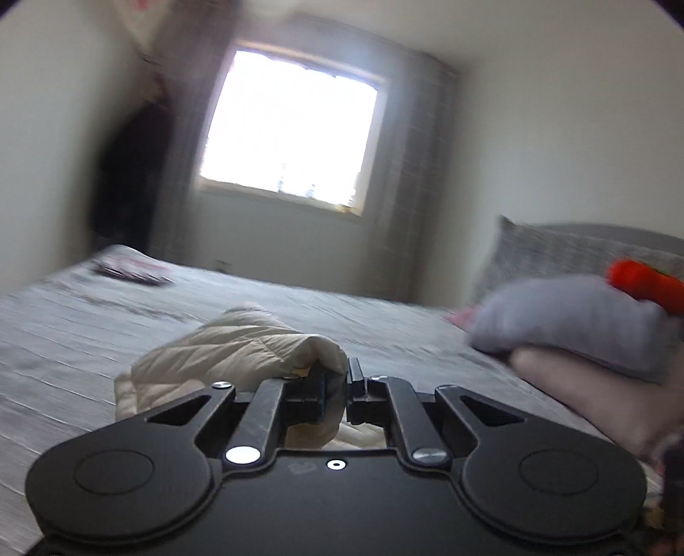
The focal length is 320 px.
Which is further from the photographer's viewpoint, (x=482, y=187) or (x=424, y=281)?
(x=424, y=281)

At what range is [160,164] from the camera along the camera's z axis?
189.9cm

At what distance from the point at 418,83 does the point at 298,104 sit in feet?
3.61

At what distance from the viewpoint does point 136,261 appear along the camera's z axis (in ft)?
3.57

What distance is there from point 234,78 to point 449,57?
6.463 ft

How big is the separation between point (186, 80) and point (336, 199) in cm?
165.5

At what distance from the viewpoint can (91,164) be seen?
150.7cm

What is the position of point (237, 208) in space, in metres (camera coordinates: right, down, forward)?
(-0.760, -0.626, 2.311)

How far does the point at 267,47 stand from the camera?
2.10m

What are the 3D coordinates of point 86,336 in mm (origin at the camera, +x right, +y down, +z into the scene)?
(-510, 97, 495)

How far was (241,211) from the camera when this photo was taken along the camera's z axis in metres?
2.33

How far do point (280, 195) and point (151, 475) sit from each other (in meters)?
2.55

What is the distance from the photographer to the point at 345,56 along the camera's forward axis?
2.26 meters

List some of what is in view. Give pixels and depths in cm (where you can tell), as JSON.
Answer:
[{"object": "window", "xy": [291, 128]}, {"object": "jacket", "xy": [240, 351]}, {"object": "bed", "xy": [64, 342]}, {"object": "stacked pillows", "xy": [577, 338], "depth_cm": 65.6}]

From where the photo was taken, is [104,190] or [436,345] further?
[104,190]

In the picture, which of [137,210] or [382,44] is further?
[382,44]

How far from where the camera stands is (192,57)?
1.85 m

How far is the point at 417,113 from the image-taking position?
2.39 metres
